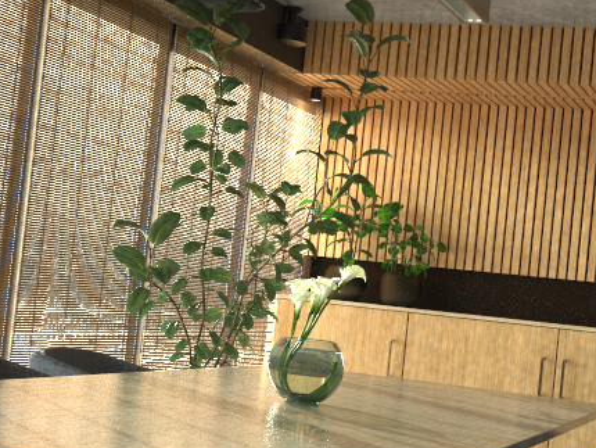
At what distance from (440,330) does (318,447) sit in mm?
6508

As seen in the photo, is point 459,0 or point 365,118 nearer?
point 459,0

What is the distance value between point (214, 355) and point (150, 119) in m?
1.77

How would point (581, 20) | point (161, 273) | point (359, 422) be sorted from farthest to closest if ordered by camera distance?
point (581, 20), point (161, 273), point (359, 422)

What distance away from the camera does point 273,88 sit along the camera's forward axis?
10.0 m

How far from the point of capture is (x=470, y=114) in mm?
10580

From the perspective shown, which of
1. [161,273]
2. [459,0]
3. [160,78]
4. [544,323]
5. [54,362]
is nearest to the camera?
[54,362]

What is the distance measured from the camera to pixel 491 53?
934 centimetres

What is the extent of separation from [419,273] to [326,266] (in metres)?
0.88

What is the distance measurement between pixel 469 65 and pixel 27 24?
374 centimetres

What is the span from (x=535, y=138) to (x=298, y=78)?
206cm

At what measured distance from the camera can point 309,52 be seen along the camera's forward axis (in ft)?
32.5

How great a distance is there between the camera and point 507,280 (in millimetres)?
10490

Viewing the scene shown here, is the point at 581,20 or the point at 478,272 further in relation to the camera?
the point at 478,272

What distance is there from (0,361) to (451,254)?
563 cm

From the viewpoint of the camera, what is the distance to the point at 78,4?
24.2 feet

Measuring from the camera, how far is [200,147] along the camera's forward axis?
813 centimetres

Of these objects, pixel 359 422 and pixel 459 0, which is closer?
pixel 359 422

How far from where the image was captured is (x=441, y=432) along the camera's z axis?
163 inches

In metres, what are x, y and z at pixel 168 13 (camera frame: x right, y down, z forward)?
(-0.85, -1.39, 8.21)

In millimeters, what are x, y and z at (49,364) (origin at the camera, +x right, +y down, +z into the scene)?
(-1165, 658, 5833)

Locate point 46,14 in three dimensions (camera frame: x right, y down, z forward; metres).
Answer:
(-1.44, -1.20, 7.14)

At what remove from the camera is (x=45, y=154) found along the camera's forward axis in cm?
719
